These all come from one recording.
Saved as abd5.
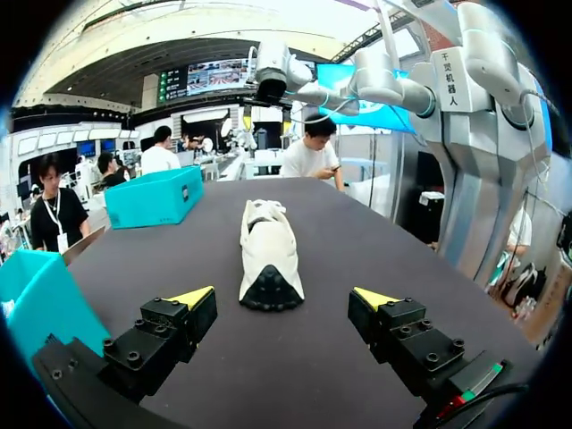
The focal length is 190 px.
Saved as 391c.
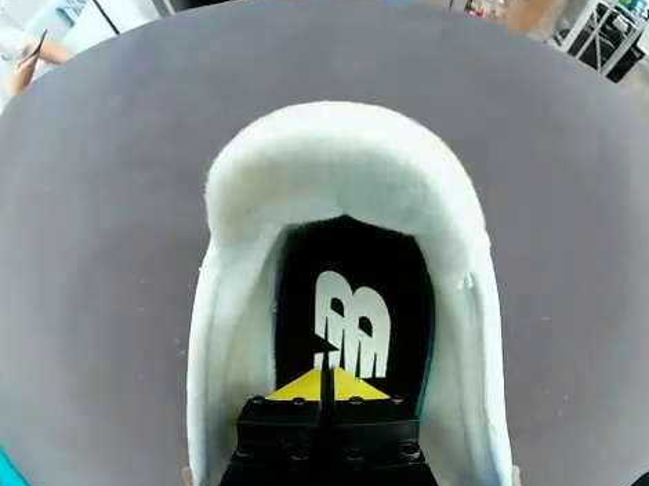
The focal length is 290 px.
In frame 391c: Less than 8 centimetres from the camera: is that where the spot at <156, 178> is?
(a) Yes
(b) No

b

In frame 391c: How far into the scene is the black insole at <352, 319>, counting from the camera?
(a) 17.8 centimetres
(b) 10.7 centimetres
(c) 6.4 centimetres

b

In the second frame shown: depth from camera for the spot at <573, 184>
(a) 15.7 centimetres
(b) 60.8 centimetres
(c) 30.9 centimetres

a

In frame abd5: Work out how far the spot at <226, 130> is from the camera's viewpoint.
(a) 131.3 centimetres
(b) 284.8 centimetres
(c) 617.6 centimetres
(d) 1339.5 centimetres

c

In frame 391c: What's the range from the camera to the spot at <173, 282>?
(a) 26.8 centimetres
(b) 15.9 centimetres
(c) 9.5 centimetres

b

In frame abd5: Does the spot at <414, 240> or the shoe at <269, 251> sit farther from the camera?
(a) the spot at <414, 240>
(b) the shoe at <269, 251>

a

